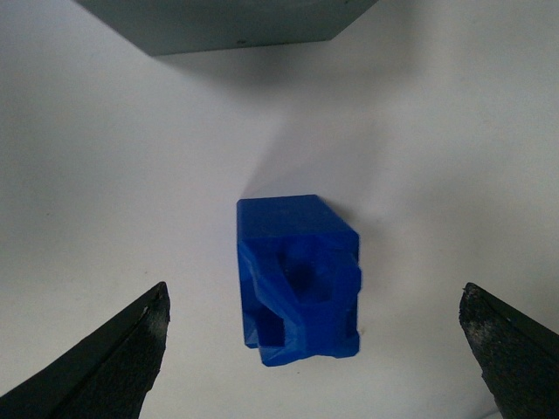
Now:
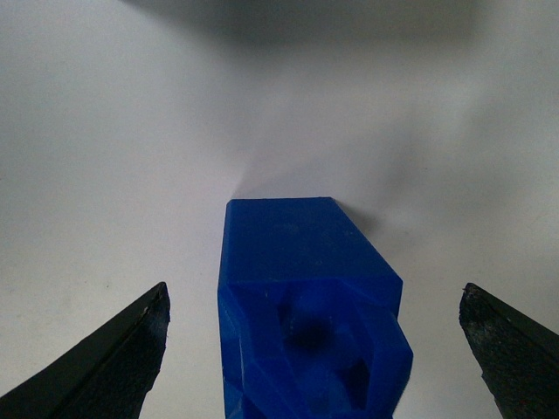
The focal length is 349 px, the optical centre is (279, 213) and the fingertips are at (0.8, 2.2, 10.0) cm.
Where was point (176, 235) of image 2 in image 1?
[199, 228]
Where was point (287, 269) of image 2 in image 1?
[281, 231]
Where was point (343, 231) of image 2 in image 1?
[322, 212]
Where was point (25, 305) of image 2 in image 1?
[83, 290]
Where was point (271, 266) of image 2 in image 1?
[271, 229]
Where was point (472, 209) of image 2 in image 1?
[427, 200]
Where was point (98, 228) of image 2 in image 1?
[138, 226]
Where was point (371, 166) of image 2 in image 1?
[345, 169]
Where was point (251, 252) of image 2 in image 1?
[257, 224]
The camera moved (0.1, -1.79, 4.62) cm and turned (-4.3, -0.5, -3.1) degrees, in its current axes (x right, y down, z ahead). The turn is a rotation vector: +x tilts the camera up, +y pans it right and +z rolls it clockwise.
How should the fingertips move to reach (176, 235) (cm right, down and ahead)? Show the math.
In image 1: (199, 228)
Lens distortion: small
Corrected for the turn = (199, 228) rotated by (4.3, 0.5, 3.1) degrees = (202, 198)
Parallax in y = 198 − 235 = -37 px
Pixels from centre = 198 − 213 = -15 px
Depth = (focal length × move down − pixels from centre × move ahead) / parallax = (349 × (-1.79) − (-15) × 4.62) / (-37) = (-624.71 − (-69.3)) / (-37) = -555.41 / (-37) = 15.0 cm
Right of the camera = (x − centre x) × depth / focal length = (176 − 279) × 15.0 / 349 = -4.4 cm
Down from the camera = (y − centre y) × depth / focal length = (235 − 213) × 15.0 / 349 = 0.9 cm
From the fingertips = (right, down, depth) − fingertips = (-4.4, 0.9, 15.0) − (0.8, 2.2, 10.0) = (-5.2, -1.3, 5.0) cm
Would closing now pinch that exact spot? no
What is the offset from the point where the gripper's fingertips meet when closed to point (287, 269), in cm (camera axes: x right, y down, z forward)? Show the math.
In image 1: (281, 231)
Lens distortion: small
Corrected for the turn = (281, 231) rotated by (4.3, 0.5, 3.1) degrees = (284, 205)
Parallax in y = 205 − 269 = -64 px
Pixels from centre = 205 − 213 = -8 px
Depth = (focal length × move down − pixels from centre × move ahead) / parallax = (349 × (-1.79) − (-8) × 4.62) / (-64) = (-624.71 − (-36.96)) / (-64) = -587.75 / (-64) = 9.2 cm
Right of the camera = (x − centre x) × depth / focal length = (287 − 279) × 9.2 / 349 = 0.2 cm
Down from the camera = (y − centre y) × depth / focal length = (269 − 213) × 9.2 / 349 = 1.5 cm
From the fingertips = (right, down, depth) − fingertips = (0.2, 1.5, 9.2) − (0.8, 2.2, 10.0) = (-0.6, -0.7, -0.8) cm
Would closing now pinch that exact spot? maybe
